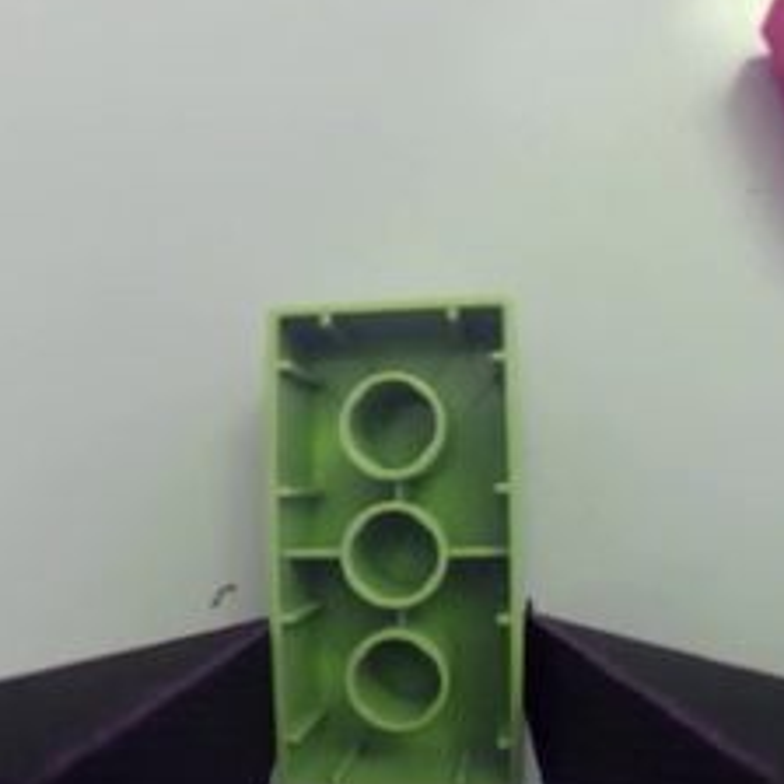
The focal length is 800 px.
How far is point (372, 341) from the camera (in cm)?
10.0
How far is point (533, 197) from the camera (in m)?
0.12
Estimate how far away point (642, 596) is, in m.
0.11
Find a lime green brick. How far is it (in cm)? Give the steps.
Position in the image: (393, 484)
Opposite edges: (271, 555), (516, 547)
Apparent size = √((516 - 271)² + (555 - 547)²) = 245 px
Physical size ≈ 3.0 cm
Distance = focal length · physical size / apparent size = 800 · 3.0 / 245 = 9.8 cm
